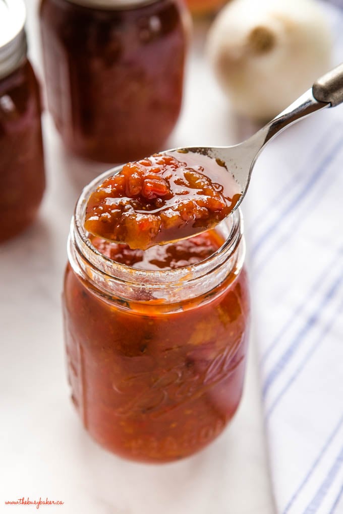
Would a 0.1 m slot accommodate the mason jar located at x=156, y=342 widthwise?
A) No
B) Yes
B
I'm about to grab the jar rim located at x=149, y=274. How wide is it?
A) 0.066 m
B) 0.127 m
A
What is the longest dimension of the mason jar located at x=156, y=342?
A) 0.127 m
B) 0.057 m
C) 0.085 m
A
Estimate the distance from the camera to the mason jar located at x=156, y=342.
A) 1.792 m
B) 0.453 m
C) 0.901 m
B
